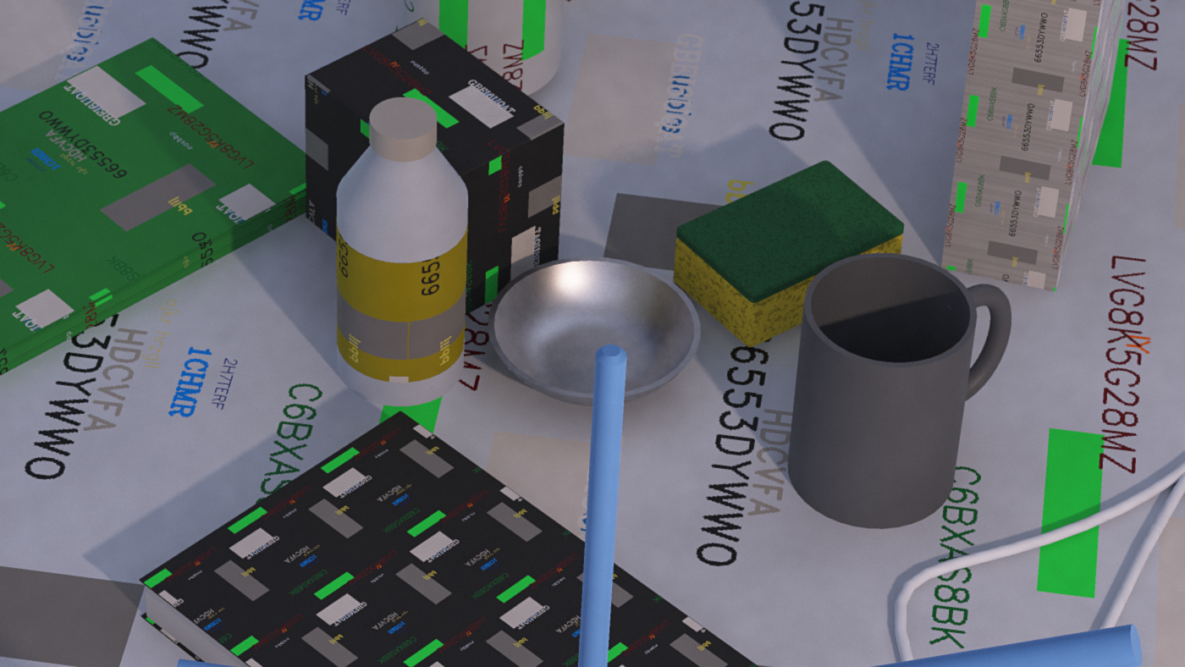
* **the bowl at (588, 316) observed depth:** 6.1 ft
* **the bottle at (401, 261) distance to camera:** 5.8 ft
* **depth to pixel (1056, 219):** 6.1 ft
* **measured depth of the sponge at (778, 248):** 6.1 ft
* **the mug at (884, 412) distance to camera:** 5.7 ft
* **range to pixel (317, 647):** 5.5 ft
